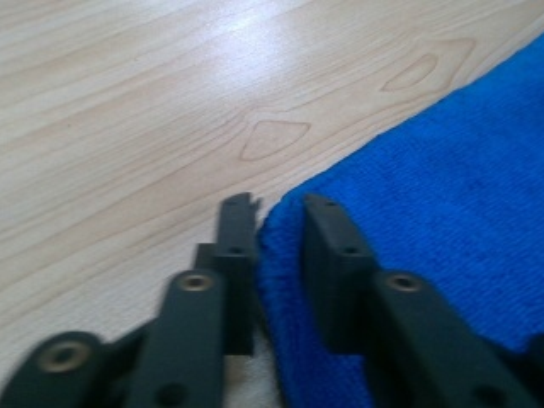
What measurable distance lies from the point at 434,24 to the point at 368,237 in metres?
0.136

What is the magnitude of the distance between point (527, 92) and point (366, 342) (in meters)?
0.129

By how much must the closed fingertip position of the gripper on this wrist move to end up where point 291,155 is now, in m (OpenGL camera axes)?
(0.008, 0.025, -0.020)

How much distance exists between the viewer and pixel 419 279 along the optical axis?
0.073 metres

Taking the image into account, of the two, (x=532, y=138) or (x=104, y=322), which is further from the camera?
(x=532, y=138)

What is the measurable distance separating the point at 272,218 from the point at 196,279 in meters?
0.034

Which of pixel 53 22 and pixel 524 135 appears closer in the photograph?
pixel 524 135

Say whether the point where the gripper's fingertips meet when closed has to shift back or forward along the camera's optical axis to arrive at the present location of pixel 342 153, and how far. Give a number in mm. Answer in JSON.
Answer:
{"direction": "forward", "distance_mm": 22}

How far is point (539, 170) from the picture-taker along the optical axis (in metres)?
0.126

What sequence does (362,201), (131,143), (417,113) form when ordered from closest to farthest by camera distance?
1. (362,201)
2. (131,143)
3. (417,113)

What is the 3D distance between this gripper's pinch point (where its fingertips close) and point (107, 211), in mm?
53

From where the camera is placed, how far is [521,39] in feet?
0.602

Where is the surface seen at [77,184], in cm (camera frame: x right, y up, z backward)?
(-6.6, 0.7, -11.9)

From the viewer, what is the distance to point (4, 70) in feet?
0.467

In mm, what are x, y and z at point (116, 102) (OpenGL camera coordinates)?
(-61, 40, -139)

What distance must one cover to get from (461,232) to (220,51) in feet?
0.388

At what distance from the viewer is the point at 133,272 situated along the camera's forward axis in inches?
4.17

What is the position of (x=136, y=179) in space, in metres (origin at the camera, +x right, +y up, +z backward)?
(-0.046, 0.008, -0.123)

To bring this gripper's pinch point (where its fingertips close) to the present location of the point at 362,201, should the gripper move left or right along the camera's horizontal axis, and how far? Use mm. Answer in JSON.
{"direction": "right", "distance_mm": 26}

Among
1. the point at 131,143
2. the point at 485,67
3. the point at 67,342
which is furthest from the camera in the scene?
the point at 485,67

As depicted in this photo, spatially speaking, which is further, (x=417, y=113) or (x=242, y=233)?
(x=417, y=113)

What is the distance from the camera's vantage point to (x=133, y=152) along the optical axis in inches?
5.04

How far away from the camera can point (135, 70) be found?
14.9cm

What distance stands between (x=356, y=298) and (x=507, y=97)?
11.6 cm

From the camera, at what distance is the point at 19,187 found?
116 mm

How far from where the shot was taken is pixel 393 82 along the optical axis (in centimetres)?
16.0

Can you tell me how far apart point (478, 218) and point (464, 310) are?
0.029m
